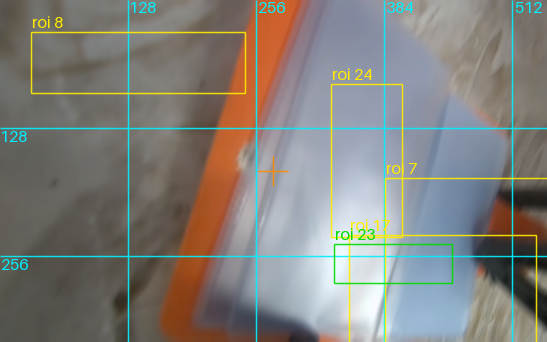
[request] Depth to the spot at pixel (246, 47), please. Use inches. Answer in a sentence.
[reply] It's roughly 2.9 in from the lens.
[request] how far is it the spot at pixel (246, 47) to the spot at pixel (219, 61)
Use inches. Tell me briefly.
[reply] 0.4 in
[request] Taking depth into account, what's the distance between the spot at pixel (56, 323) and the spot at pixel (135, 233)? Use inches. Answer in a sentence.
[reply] The distance is about 1.0 in.
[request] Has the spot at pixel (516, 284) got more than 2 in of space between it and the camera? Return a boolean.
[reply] true
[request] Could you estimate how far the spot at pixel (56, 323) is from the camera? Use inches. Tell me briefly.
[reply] Approximately 2.6 in.
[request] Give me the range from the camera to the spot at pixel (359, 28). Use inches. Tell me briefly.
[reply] Maybe 3.3 in.
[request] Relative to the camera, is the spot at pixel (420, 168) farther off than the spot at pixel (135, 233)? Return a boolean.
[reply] true
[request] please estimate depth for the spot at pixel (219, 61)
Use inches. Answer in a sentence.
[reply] I'd say 3.2 in.
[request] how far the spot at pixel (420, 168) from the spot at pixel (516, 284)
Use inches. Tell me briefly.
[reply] roughly 3.0 in
